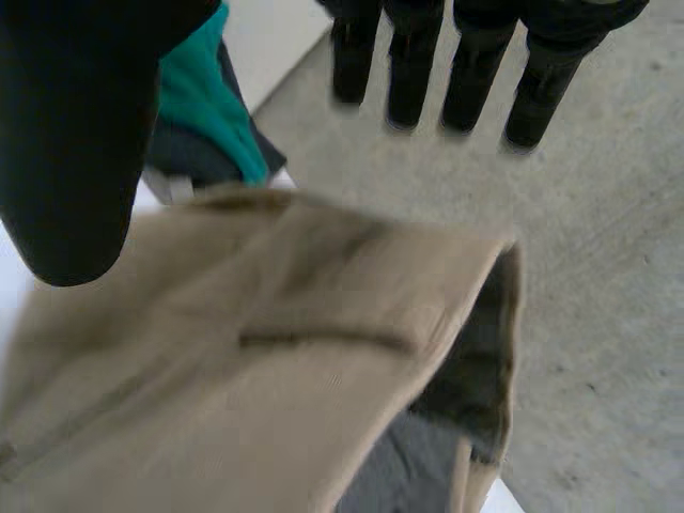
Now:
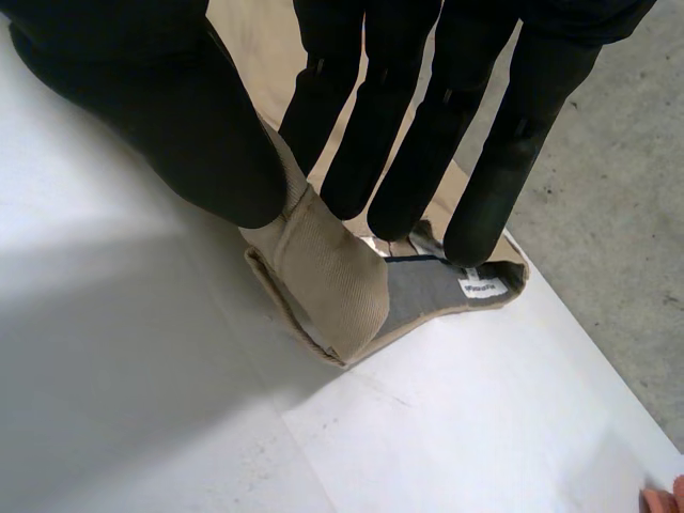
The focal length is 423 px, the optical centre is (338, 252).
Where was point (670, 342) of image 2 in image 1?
out of view
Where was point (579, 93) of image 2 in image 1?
[597, 377]
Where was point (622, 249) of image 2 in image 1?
out of view
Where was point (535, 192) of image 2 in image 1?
[557, 476]
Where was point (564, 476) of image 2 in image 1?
out of view
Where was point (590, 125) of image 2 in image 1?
[612, 413]
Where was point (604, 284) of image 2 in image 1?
out of view
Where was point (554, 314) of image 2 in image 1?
out of view
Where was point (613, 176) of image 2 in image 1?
[645, 476]
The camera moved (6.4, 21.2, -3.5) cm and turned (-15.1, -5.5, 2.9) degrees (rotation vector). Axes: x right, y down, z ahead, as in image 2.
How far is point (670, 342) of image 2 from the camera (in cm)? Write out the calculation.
In image 1: out of view, so can't triangulate
Depth ≈ 53.8 cm
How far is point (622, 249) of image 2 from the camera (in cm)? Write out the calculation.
In image 1: out of view, so can't triangulate
Depth ≈ 55.1 cm
